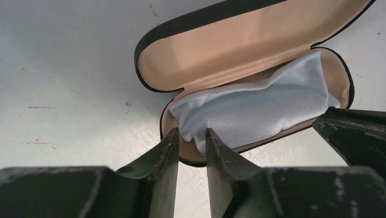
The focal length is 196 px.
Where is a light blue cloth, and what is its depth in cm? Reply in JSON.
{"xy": [264, 109], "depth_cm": 15.4}
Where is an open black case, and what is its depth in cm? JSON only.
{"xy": [227, 50], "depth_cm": 14.6}
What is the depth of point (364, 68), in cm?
20.5
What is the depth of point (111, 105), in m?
0.147
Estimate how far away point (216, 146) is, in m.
0.102
